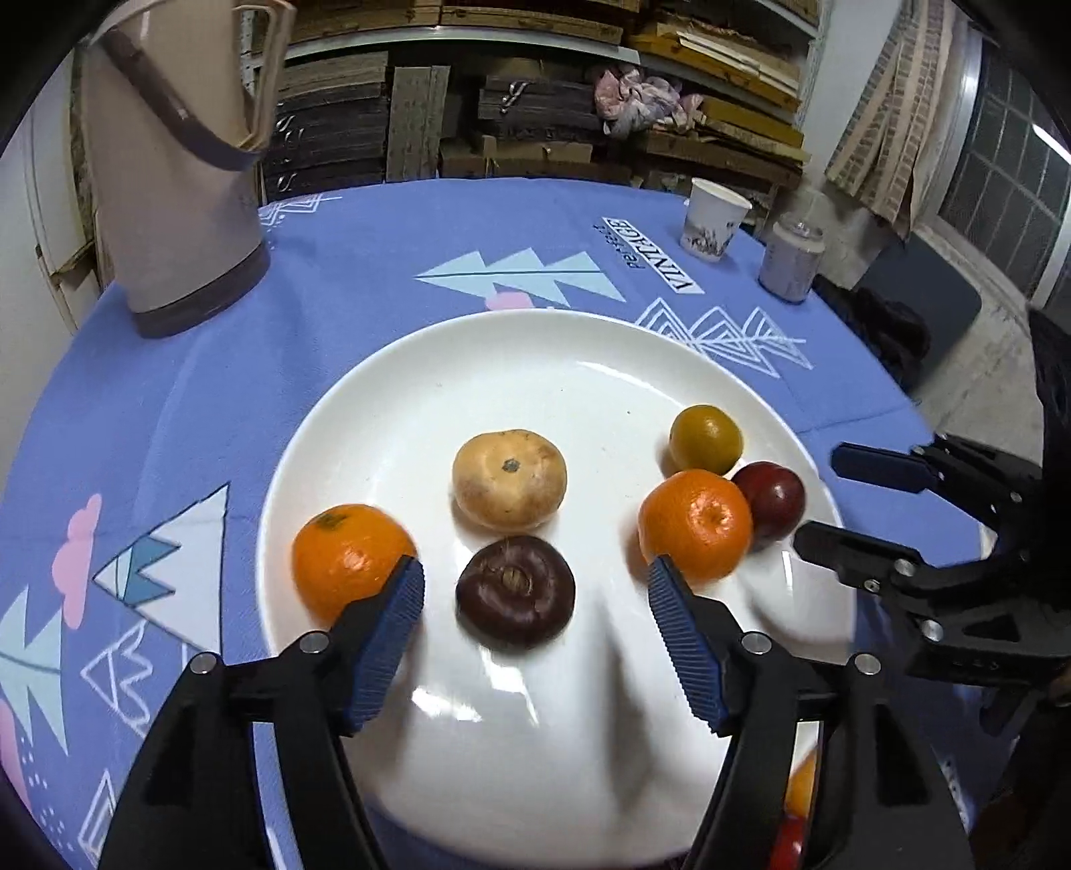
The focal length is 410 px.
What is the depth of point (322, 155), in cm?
84.4
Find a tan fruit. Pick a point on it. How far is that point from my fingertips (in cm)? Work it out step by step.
Where the fingertips would meet: at (535, 563), depth ≈ 13.1 cm
Tan fruit: at (507, 475), depth ≈ 15.1 cm
Ahead = object depth − fingertip depth = 15.1 − 13.1 = 2.0 cm
Right of the fingertips ≈ -1.0 cm
Down from the fingertips ≈ -2.8 cm
Total distance = √(ahead² + right² + down²) = √(2.0² + (-1.0)² + (-2.8)²) = 3.6 cm
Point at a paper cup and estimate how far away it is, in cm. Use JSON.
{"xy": [715, 209], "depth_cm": 35.0}
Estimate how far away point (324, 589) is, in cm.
11.2
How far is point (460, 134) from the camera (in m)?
1.205
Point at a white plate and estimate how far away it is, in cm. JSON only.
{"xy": [567, 753], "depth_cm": 12.0}
